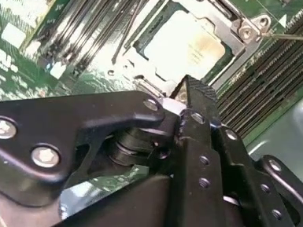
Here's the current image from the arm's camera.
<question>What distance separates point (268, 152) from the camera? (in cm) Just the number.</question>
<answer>22.6</answer>
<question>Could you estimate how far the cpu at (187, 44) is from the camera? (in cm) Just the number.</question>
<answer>20.6</answer>
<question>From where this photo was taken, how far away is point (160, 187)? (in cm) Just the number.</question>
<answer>8.6</answer>
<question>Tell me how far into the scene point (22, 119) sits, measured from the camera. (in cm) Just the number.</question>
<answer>8.0</answer>
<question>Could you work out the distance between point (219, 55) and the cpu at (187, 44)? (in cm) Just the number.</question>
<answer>2.4</answer>
